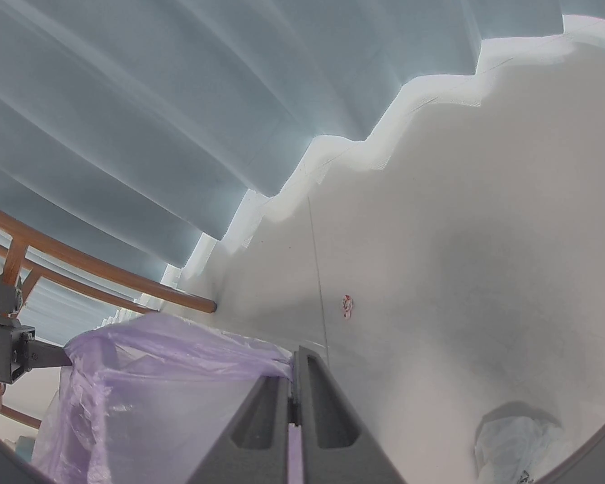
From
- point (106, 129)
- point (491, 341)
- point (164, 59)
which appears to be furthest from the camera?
point (106, 129)

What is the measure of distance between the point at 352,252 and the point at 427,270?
10.9cm

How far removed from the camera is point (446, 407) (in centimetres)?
16.7

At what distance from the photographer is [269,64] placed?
1.022 feet

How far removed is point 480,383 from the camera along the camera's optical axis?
158 millimetres

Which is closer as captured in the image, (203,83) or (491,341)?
(491,341)

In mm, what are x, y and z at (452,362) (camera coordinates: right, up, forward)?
(143, -114, 183)

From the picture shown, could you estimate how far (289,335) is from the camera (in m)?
0.33

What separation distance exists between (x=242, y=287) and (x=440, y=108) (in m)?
0.47

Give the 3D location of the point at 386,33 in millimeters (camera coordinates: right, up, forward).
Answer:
(141, 340, 291)

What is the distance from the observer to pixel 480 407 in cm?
14.8

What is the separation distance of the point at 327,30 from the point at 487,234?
1.081 feet

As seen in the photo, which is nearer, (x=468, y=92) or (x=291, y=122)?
(x=468, y=92)

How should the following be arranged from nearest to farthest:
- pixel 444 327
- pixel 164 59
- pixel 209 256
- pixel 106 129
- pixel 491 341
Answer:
pixel 491 341 → pixel 444 327 → pixel 164 59 → pixel 106 129 → pixel 209 256

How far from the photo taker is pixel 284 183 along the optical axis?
1.496 ft

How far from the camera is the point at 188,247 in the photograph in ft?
1.99

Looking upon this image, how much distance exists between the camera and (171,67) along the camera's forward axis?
0.27 m

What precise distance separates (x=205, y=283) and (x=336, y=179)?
0.38m

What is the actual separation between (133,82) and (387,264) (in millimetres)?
435

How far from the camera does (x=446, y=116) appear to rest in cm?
30.4

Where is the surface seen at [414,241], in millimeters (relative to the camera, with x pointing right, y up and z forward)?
(136, 1, 267)

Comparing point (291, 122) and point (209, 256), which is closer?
point (291, 122)

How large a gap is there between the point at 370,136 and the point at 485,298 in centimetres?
30.0
